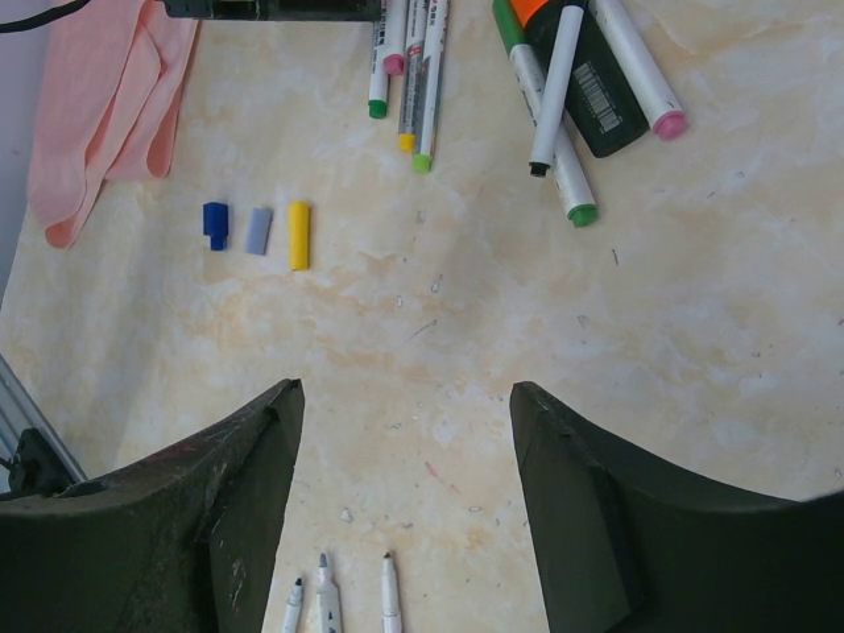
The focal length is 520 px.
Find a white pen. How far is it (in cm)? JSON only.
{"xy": [388, 576], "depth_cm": 27.9}
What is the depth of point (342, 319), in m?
0.310
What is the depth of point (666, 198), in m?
0.217
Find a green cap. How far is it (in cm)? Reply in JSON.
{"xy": [511, 32], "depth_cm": 24.6}
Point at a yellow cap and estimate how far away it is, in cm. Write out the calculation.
Position in the image: (300, 211)
Edges: (299, 202), (299, 269)
Span in pixels = 269 − 202 = 67 px
Actual span ≈ 4.2 cm
Depth = focal length × actual span ÷ span in pixels = 520 × 4.2 ÷ 67 = 32.6 cm
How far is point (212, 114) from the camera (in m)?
0.383
